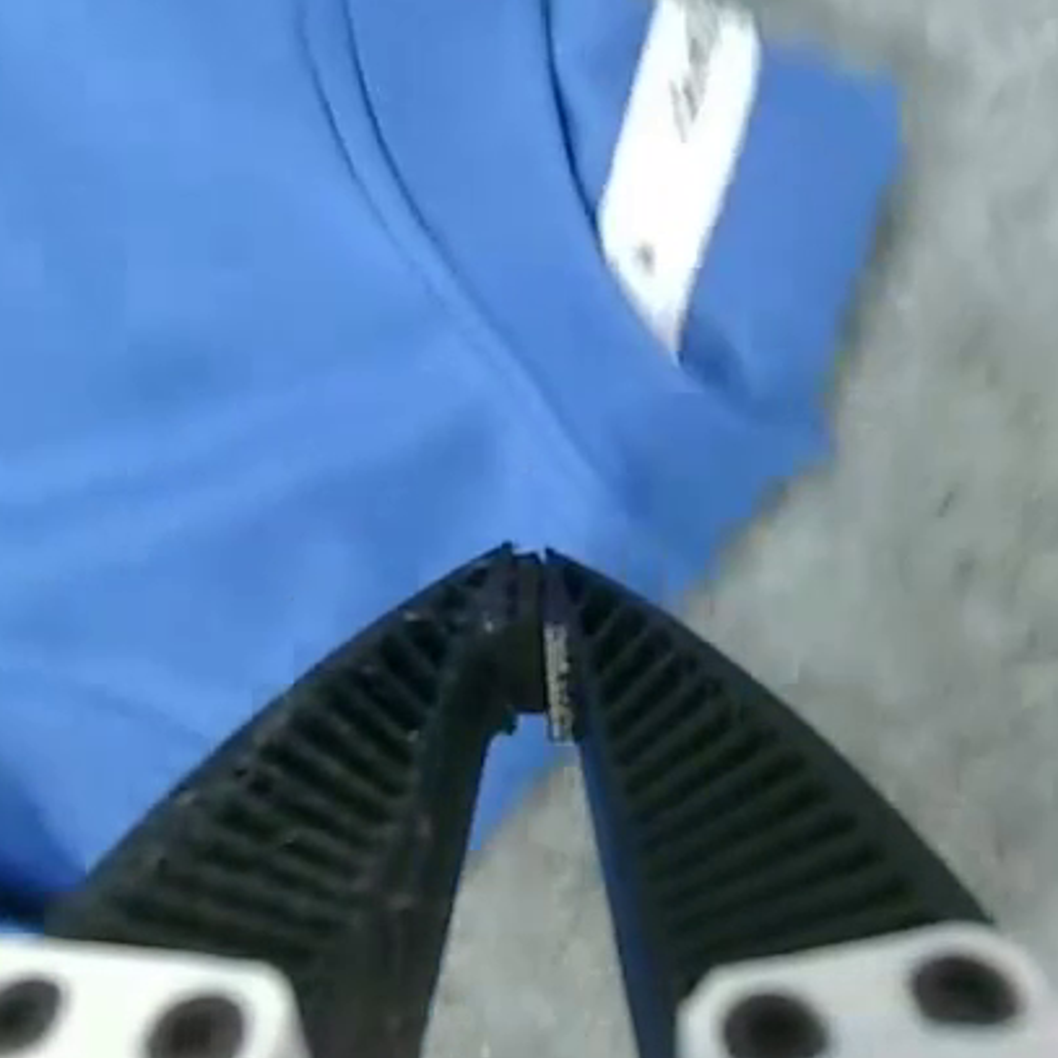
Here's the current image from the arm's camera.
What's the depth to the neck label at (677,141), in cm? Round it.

The depth is 14 cm.

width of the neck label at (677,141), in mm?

Around 14 mm, I'd say.

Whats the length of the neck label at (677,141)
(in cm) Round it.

Approximately 3 cm.

